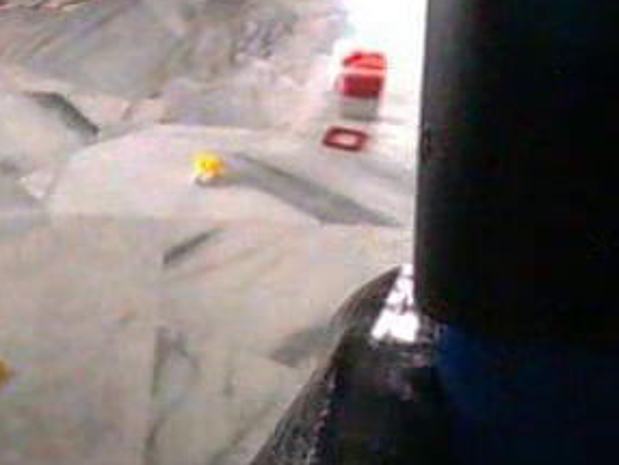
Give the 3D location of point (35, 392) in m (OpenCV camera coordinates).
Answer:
(-0.332, 0.199, 1.152)

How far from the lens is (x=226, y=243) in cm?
140.8

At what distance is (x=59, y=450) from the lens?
1078mm

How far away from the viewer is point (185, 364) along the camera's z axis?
1191mm

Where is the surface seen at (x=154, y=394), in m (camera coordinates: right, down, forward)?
(-0.190, 0.205, 1.148)

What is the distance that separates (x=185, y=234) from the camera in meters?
1.422

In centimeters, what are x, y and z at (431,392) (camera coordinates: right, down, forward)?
(0.9, 1.2, 6.8)

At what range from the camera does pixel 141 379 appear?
1169mm

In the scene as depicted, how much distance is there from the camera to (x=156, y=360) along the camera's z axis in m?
1.198

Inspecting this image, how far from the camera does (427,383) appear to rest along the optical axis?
0.068 meters

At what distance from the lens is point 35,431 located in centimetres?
110.3

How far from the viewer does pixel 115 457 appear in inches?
42.04

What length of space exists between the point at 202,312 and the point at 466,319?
1228mm
